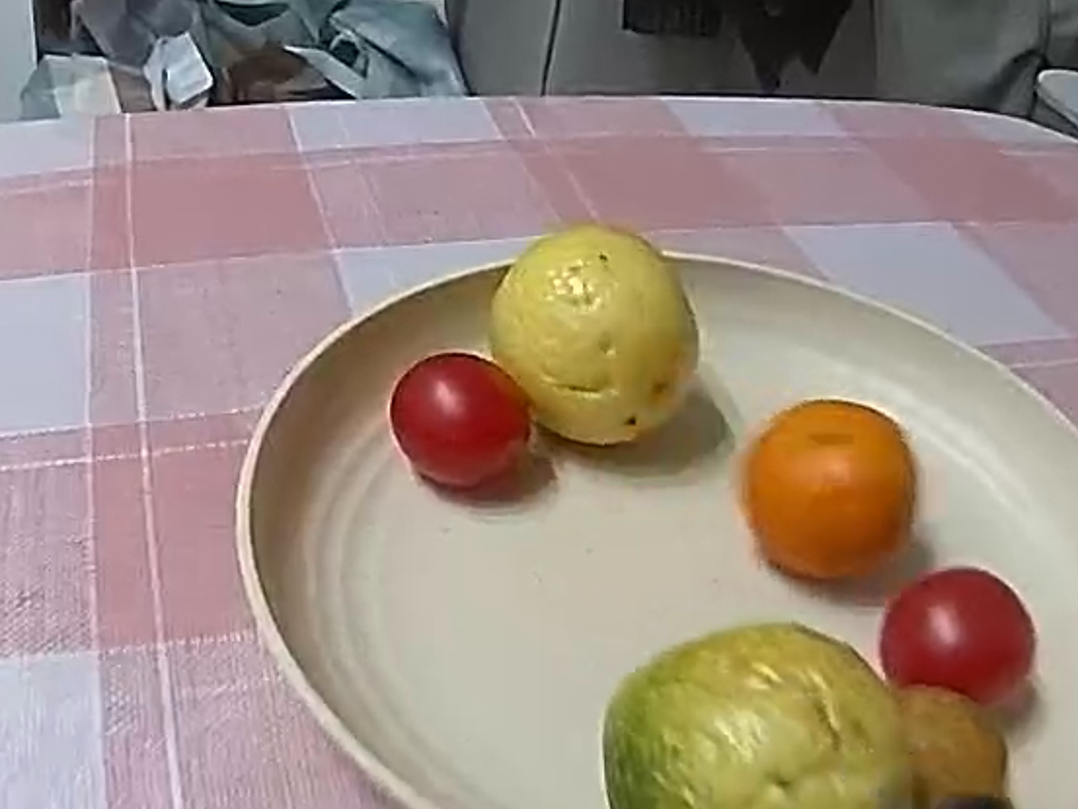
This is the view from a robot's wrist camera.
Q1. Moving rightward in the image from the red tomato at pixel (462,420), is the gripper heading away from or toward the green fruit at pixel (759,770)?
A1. toward

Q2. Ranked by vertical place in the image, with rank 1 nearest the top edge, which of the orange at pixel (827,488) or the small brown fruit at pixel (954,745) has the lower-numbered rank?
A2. the orange

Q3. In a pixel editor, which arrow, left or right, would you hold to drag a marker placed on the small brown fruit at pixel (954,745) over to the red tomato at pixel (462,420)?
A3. left

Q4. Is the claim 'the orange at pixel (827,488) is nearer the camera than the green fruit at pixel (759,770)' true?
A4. no

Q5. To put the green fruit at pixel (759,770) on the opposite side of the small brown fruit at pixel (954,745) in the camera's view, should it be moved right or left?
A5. right

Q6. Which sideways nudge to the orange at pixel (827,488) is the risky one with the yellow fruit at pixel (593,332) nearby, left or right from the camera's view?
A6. left

